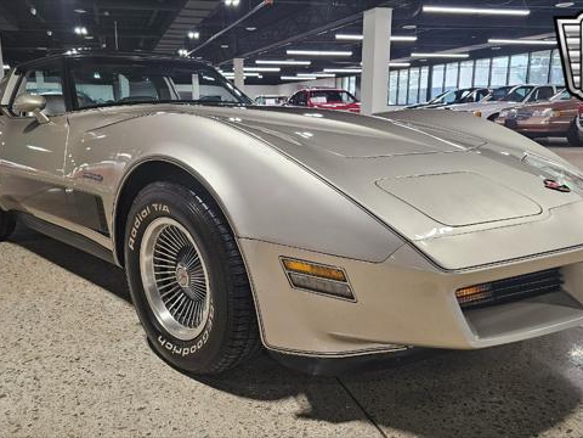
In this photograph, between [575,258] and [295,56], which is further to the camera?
[295,56]

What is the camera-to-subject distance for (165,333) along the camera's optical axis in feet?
6.14

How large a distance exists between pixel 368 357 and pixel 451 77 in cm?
3253

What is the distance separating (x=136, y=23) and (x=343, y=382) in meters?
21.0

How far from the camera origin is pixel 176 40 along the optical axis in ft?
76.1

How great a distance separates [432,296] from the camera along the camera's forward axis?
1288mm

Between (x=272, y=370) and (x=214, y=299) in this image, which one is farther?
(x=272, y=370)

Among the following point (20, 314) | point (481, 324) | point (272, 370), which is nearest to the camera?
point (481, 324)

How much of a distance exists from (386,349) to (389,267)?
259 millimetres

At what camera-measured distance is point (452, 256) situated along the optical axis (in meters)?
1.29

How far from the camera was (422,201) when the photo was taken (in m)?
1.43

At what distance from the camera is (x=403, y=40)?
72.5 feet

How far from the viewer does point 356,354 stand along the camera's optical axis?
1.42m

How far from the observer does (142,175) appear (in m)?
1.93

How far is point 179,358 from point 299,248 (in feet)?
2.28

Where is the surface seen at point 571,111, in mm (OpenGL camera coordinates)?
(6267, 2408, -11876)

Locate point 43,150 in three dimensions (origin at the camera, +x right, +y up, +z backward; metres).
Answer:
(-1.19, 0.33, -2.47)

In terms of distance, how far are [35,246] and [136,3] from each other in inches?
530

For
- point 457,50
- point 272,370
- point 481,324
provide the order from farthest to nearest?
point 457,50 → point 272,370 → point 481,324

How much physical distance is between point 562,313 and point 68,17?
765 inches

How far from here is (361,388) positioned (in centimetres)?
175

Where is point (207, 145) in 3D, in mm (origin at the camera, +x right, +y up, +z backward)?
(-268, 233, -1650)
